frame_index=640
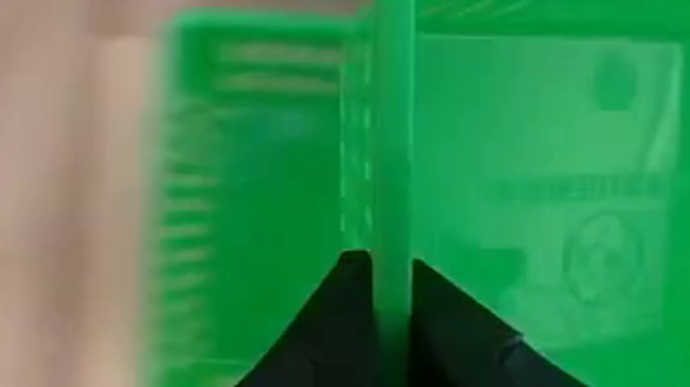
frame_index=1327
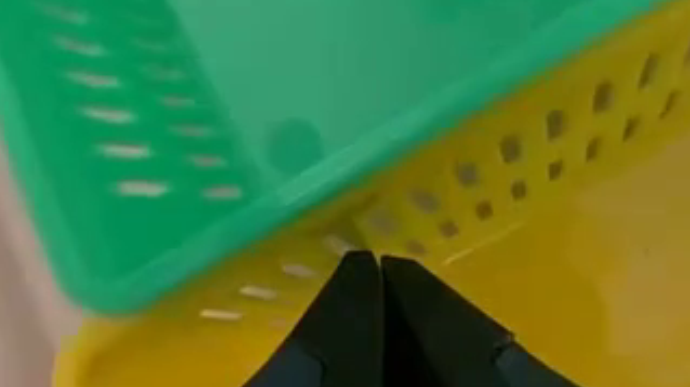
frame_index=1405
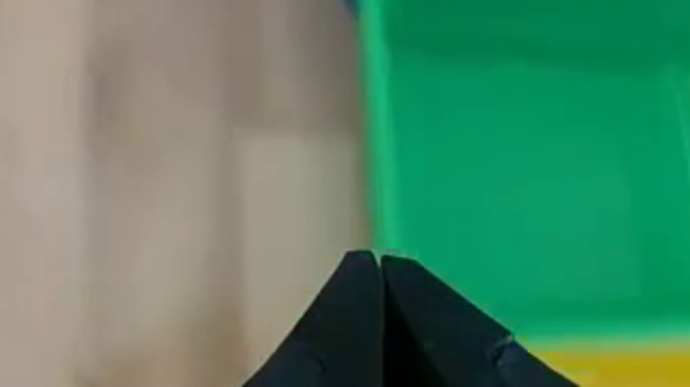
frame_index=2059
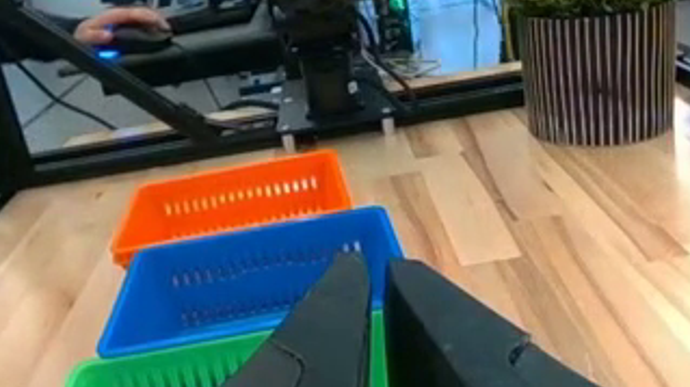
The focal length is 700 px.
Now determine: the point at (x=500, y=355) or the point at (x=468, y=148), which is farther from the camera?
the point at (x=468, y=148)
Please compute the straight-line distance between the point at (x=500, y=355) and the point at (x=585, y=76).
22.4 inches
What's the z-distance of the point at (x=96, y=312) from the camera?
19.5 inches
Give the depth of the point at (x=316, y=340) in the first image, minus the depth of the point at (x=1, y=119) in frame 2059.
-25.7 inches
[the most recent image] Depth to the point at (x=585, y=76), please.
23.5 inches
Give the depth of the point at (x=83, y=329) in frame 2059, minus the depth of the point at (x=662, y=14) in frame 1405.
9.4 inches
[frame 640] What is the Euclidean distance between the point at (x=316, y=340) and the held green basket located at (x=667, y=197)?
5.3 inches
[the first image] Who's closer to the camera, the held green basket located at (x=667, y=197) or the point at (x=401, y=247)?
the point at (x=401, y=247)
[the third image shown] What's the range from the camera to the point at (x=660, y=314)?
10.0 inches
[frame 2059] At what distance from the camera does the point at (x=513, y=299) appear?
17.1 inches
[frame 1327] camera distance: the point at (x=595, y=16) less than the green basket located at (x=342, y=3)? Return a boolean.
true
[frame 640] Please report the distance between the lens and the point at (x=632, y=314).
7.1 inches
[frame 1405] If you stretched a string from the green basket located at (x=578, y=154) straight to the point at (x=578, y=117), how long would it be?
0.6 inches
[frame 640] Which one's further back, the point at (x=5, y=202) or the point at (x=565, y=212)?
the point at (x=5, y=202)
